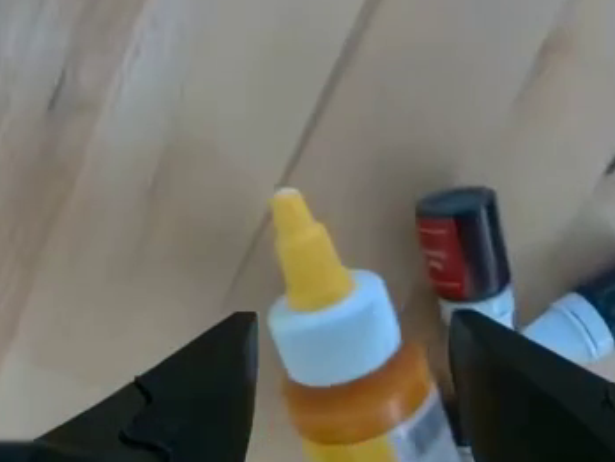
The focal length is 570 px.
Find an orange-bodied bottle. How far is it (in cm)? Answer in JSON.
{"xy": [363, 395], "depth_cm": 12.0}
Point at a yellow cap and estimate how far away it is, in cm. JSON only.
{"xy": [315, 275], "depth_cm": 11.8}
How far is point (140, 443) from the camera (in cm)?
5.9
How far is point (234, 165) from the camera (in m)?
0.134
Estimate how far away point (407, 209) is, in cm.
14.3
